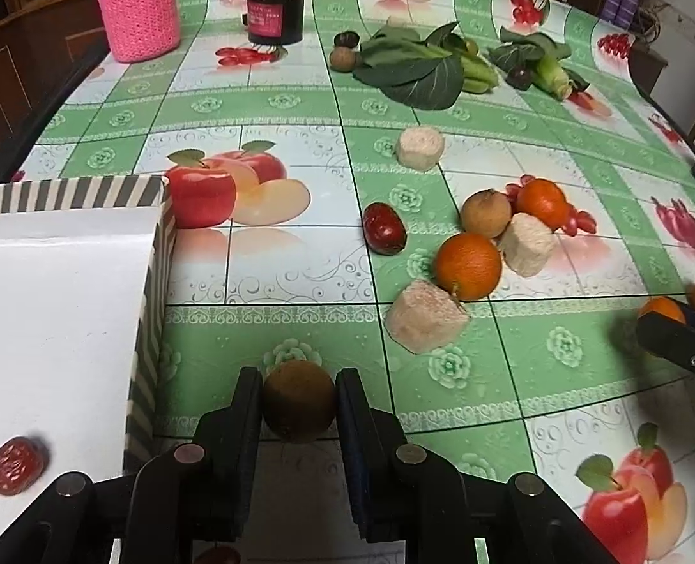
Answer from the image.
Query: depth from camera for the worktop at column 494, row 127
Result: About 28.9 cm.
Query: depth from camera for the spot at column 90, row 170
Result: About 21.2 cm.
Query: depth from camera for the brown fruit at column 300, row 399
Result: About 11.2 cm.
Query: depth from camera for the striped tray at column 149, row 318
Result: About 12.9 cm.
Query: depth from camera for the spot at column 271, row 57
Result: About 32.3 cm.
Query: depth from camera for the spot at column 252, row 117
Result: About 25.6 cm.
